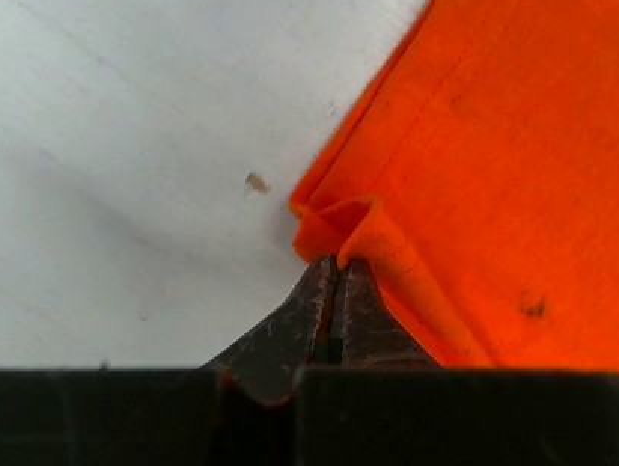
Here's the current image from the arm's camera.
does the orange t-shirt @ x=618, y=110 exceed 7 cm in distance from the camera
Yes.
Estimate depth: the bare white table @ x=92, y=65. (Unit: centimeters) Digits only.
16.3
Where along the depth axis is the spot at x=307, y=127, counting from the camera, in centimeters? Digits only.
16.4
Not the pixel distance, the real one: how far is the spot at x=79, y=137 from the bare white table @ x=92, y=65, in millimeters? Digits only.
20
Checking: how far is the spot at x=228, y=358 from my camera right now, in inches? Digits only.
3.5
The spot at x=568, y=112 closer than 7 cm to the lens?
No.
